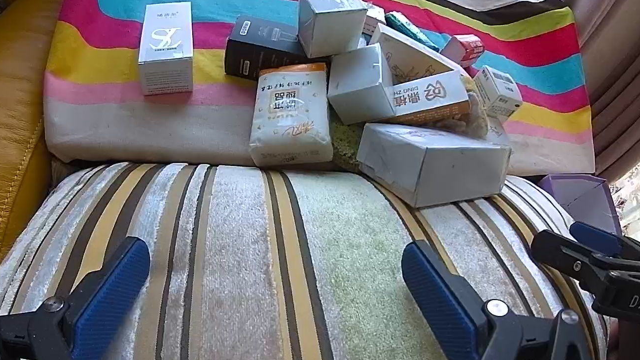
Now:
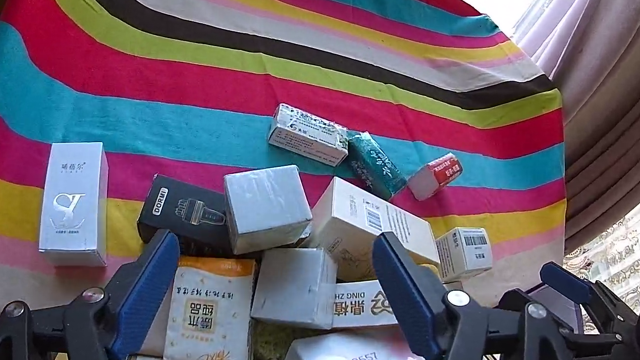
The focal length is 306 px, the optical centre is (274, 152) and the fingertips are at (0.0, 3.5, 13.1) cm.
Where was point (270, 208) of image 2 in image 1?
[336, 4]
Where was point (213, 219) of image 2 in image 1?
[289, 38]
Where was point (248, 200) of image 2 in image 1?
out of view
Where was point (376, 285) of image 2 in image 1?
[426, 80]
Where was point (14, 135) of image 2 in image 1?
[102, 14]
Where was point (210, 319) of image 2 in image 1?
[293, 100]
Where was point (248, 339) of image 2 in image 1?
[327, 115]
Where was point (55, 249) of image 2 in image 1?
[155, 60]
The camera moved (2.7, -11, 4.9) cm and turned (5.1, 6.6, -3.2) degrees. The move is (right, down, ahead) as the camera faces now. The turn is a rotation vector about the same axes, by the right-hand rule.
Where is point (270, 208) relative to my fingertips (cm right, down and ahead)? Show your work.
Same point in image 1: (336, 4)
Lens distortion: too large to triangulate
Estimated depth ≈ 15.0 cm
Right of the camera = (x - centre x) · depth / focal length = (270 - 274) · 15.0 / 306 = -0.2 cm
Down from the camera = (y - centre y) · depth / focal length = (208 - 152) · 15.0 / 306 = 2.7 cm
Offset = (right, down, depth) - fingertips = (-0.2, 2.7, 15.0) - (0.0, 3.5, 13.1) = (-0.2, -0.8, 1.9) cm
Is that point where the fingertips would close? no
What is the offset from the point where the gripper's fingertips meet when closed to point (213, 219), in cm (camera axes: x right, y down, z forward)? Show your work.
Same point in image 1: (289, 38)
Lens distortion: small
Corrected for the turn = (289, 38) rotated by (-5.1, -6.6, 3.2) degrees = (259, 68)
Parallax in y = 68 - 219 = -151 px
Pixels from centre = 68 - 152 = -84 px
Depth = (focal length · move down - pixels from centre · move ahead) / parallax = (306 · (-11) - (-84) · 4.9) / (-151) = (-3366 - (-411.6)) / (-151) = -2954.4 / (-151) = 19.6 cm
Right of the camera = (x - centre x) · depth / focal length = (213 - 274) · 19.6 / 306 = -3.9 cm
Down from the camera = (y - centre y) · depth / focal length = (219 - 152) · 19.6 / 306 = 4.3 cm
Offset = (right, down, depth) - fingertips = (-3.9, 4.3, 19.6) - (0.0, 3.5, 13.1) = (-3.9, 0.8, 6.5) cm
Is that point where the fingertips would close? no
